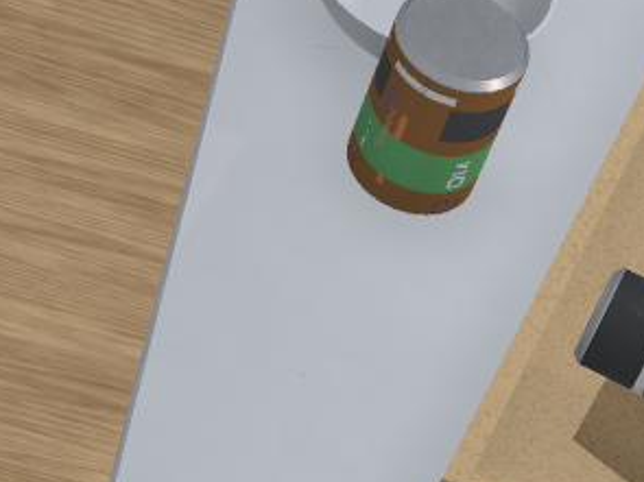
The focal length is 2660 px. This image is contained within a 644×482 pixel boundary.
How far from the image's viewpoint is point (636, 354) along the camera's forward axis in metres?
1.287

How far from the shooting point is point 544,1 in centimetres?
152.8

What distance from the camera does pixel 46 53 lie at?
2.432 m

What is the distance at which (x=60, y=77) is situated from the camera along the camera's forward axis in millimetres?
2417

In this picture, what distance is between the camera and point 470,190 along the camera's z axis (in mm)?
1465
